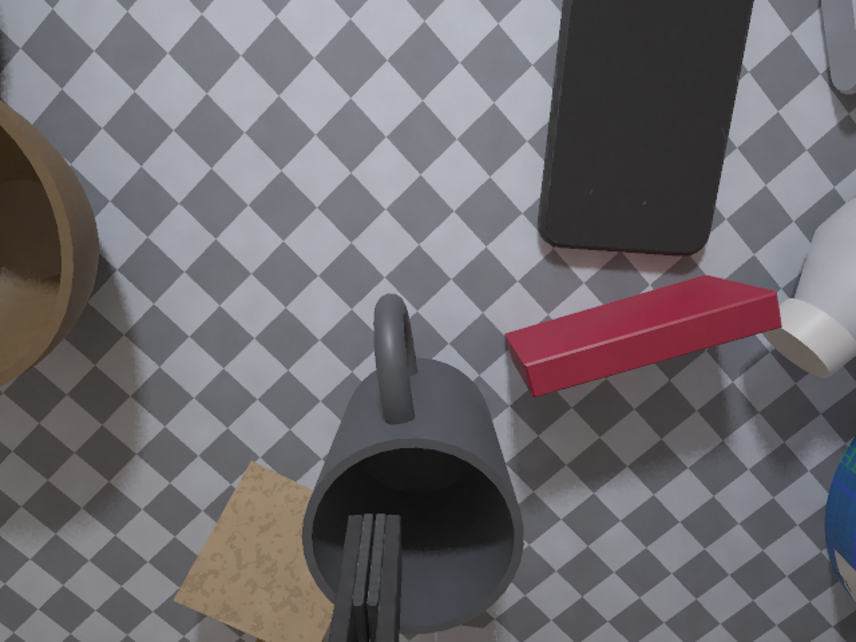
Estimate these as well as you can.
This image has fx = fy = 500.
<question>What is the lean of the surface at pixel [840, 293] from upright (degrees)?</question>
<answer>34</answer>
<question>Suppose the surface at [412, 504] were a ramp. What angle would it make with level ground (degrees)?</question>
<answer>90</answer>
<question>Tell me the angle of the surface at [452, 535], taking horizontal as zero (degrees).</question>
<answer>90</answer>
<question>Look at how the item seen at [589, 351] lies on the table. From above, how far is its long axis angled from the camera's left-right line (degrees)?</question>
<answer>17</answer>
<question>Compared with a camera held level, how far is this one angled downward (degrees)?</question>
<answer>78</answer>
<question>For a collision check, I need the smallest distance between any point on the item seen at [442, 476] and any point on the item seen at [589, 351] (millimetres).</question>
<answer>19</answer>
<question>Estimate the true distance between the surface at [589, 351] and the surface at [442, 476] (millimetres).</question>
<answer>98</answer>
